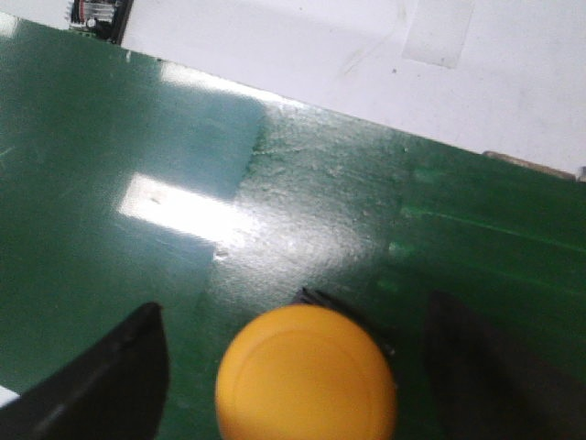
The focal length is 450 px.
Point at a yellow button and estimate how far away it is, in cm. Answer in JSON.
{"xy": [304, 375], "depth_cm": 9.4}
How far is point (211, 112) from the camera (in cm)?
18.8
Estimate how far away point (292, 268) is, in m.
0.173
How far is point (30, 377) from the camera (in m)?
0.181
